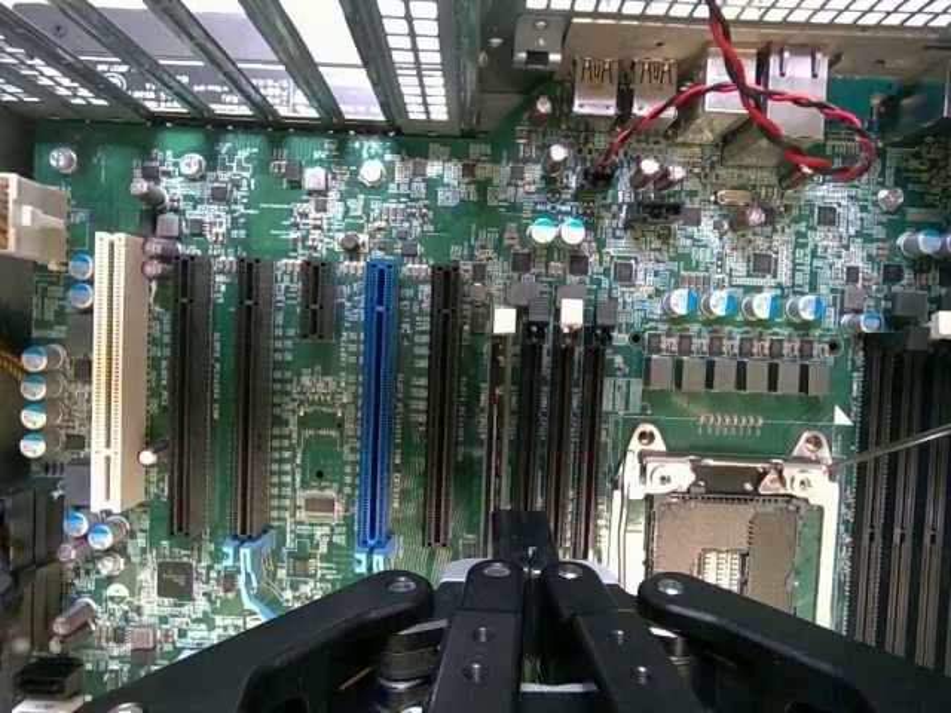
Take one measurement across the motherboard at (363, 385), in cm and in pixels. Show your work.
Actual span ≈ 26.7 cm
Edges: (48, 411), (859, 346)
Span in pixels = √((859 - 48)² + (411 - 346)²) = 814 px
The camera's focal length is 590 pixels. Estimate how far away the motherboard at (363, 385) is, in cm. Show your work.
Distance = focal length × actual span / span in pixels = 590 × 26.7 / 814 = 19.4 cm
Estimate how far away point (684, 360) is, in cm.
18.8
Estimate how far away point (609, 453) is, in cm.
19.3
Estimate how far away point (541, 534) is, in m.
0.141
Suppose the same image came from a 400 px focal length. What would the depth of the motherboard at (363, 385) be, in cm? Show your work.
Distance = focal length × actual span / span in pixels = 400 × 26.7 / 814 = 13.1 cm
